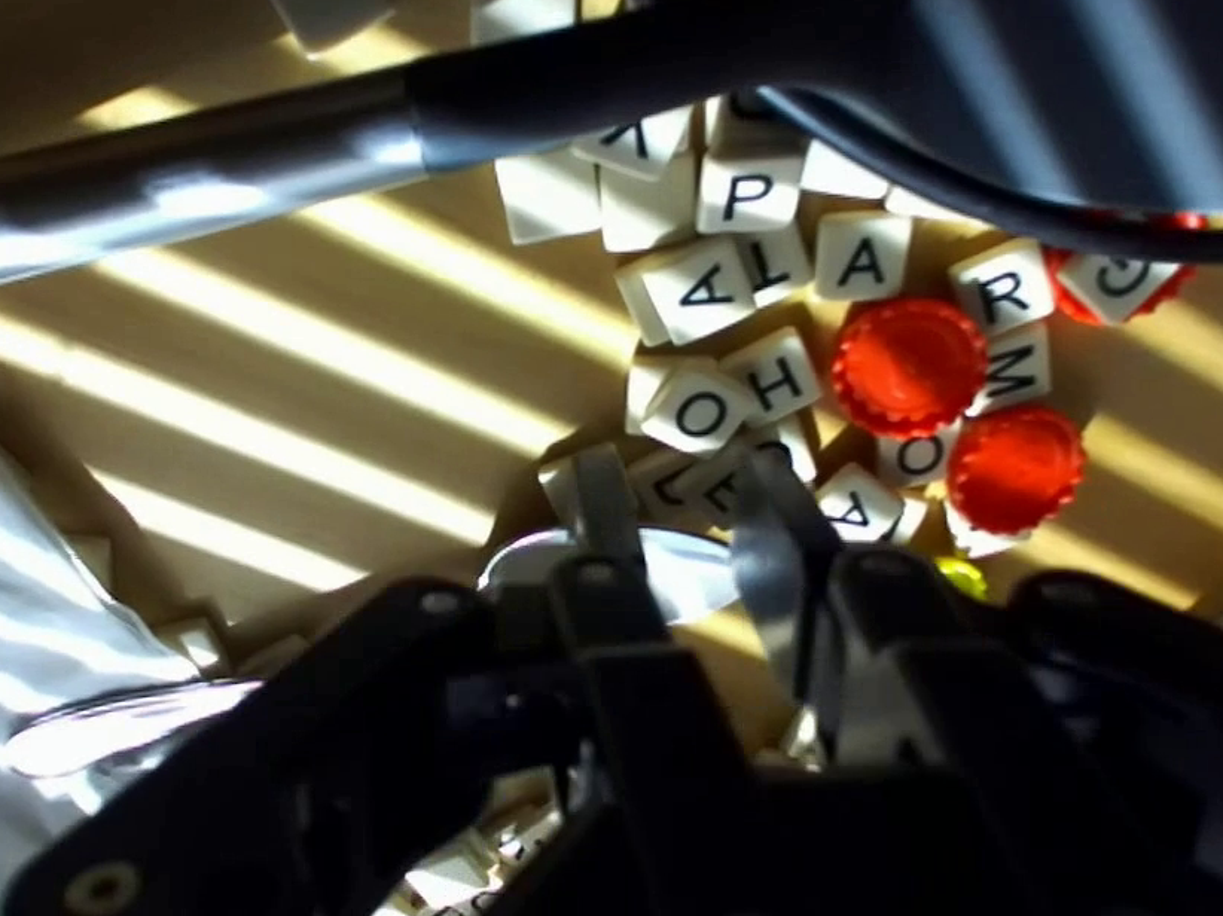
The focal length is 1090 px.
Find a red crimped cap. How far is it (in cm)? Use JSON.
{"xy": [908, 360], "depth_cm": 23.3}
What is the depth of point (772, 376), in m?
0.24
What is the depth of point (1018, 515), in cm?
25.3
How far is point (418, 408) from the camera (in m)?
0.24
